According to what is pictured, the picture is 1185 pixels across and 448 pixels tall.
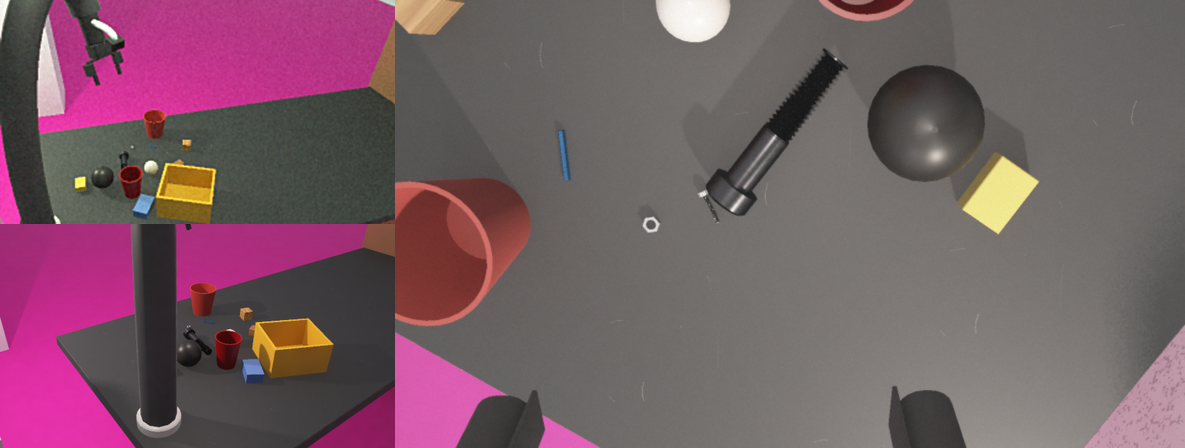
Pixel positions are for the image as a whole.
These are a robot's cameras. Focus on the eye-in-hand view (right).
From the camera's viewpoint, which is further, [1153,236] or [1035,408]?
[1035,408]

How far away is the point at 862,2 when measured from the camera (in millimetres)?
418

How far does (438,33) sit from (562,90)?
83mm

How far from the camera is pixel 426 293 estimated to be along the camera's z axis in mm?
415

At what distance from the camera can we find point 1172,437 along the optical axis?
71.8 cm

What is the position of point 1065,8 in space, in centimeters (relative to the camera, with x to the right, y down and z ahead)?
(16.5, -12.9, 41.8)

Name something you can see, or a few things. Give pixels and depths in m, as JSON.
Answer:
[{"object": "nut", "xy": [647, 225], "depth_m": 0.456}, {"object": "block", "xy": [997, 192], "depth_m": 0.427}, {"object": "ball", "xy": [925, 123], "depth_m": 0.372}, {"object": "cup", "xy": [453, 245], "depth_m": 0.459}, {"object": "bolt", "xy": [773, 140], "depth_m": 0.418}]

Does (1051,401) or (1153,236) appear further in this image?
(1051,401)

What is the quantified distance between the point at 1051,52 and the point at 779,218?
0.641 ft

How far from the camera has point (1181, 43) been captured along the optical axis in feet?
1.381

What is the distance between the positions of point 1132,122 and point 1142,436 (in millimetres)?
468

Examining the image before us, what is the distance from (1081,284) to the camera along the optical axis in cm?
45.8

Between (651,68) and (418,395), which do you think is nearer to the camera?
(651,68)

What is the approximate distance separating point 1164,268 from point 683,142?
32.1 cm

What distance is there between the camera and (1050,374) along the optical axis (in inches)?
18.63

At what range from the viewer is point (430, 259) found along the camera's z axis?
437 millimetres

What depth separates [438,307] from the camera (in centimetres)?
40.4

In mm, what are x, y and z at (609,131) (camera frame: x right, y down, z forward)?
(-115, -59, 446)
